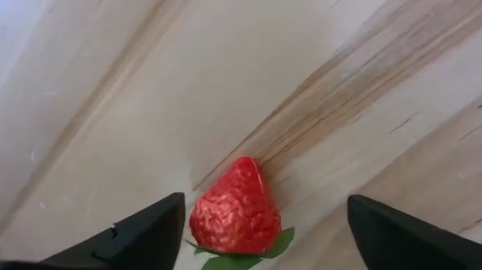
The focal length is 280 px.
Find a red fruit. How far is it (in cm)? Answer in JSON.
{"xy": [235, 216], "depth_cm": 9.0}
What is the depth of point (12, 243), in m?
0.145
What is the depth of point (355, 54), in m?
0.088
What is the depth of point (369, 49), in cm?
8.7
